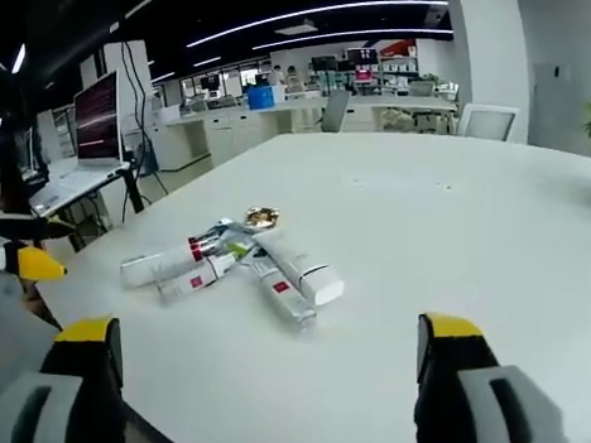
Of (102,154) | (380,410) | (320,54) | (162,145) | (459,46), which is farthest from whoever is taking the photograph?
(320,54)

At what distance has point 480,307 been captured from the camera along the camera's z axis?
24.7 cm

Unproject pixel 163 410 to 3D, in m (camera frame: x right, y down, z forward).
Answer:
(-0.117, 0.184, 0.181)

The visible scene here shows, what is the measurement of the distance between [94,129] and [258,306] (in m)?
0.66

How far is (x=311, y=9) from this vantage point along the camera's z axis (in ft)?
12.14

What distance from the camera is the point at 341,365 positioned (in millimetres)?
226

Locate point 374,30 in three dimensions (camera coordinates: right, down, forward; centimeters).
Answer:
(185.3, -408.2, 452.0)

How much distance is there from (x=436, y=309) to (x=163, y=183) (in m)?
3.53

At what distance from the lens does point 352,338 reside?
0.25 metres

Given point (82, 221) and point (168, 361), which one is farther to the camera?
point (82, 221)

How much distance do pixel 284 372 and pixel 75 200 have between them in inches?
21.06

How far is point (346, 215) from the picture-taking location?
1.573 feet

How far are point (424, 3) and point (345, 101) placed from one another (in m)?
3.66

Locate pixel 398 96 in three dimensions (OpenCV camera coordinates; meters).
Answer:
(1.306, -1.502, 2.842)

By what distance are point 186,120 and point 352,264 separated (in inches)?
134.86

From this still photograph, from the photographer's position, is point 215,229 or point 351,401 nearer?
point 351,401

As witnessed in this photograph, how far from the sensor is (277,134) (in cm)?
293.8

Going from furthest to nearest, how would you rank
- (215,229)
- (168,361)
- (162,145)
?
(162,145), (215,229), (168,361)

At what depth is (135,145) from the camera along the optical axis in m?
3.60

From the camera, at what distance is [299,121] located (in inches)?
125.11

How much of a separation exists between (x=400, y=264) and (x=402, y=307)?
3.14 inches

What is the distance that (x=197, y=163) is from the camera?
3.78 metres
